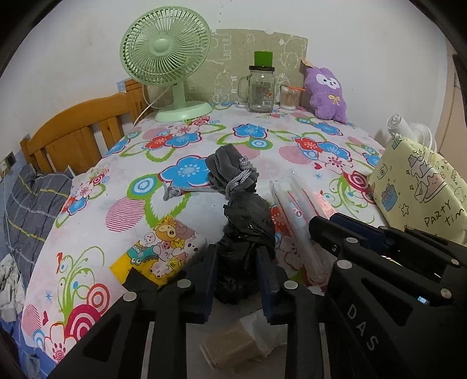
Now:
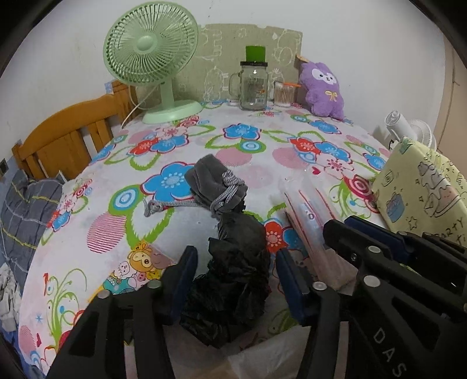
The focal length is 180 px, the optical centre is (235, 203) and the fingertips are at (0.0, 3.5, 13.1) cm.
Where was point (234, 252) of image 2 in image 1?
[245, 217]
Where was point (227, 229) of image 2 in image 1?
[238, 203]
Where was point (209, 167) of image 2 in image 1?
[228, 152]
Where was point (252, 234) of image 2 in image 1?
[261, 209]
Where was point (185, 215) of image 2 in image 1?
[201, 199]
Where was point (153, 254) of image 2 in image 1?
[178, 227]
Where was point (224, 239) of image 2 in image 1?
[237, 207]
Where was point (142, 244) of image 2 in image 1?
[167, 218]
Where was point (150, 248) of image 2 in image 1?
[175, 221]
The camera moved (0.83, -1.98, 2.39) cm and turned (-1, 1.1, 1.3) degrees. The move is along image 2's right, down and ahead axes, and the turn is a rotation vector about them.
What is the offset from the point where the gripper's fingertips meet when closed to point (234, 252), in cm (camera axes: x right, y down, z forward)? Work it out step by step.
In image 1: (245, 217)
Lens distortion: small
Without the rotation = (245, 217) rotated by (1, -1.1, -1.3) degrees = (242, 214)
Disparity in y = 214 - 252 = -38 px
Pixels from centre = 214 - 203 = 11 px
Depth = (focal length * move down - pixels from centre * move ahead) / disparity = (180 * (-1.98) - 11 * 2.39) / (-38) = (-356.4 - 26.29) / (-38) = -382.69 / (-38) = 10.1 cm
Right of the camera = (x - centre x) * depth / focal length = (234 - 235) * 10.1 / 180 = -0.1 cm
Down from the camera = (y - centre y) * depth / focal length = (252 - 203) * 10.1 / 180 = 2.7 cm
From the fingertips = (right, down, depth) - fingertips = (-0.1, 2.7, 10.1) - (0.0, 3.5, 13.1) = (-0.1, -0.8, -3.0) cm
Between the fingers? maybe
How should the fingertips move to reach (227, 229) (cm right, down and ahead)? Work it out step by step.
In image 1: (238, 203)
Lens distortion: small
Without the rotation = (238, 203) rotated by (1, -1.1, -1.3) degrees = (235, 200)
Disparity in y = 200 - 229 = -29 px
Pixels from centre = 200 - 203 = -3 px
Depth = (focal length * move down - pixels from centre * move ahead) / disparity = (180 * (-1.98) - (-3) * 2.39) / (-29) = (-356.4 - (-7.17)) / (-29) = -349.23 / (-29) = 12.0 cm
Right of the camera = (x - centre x) * depth / focal length = (227 - 235) * 12.0 / 180 = -0.5 cm
Down from the camera = (y - centre y) * depth / focal length = (229 - 203) * 12.0 / 180 = 1.7 cm
From the fingertips = (right, down, depth) - fingertips = (-0.5, 1.7, 12.0) - (0.0, 3.5, 13.1) = (-0.5, -1.8, -1.1) cm
Between the fingers? no
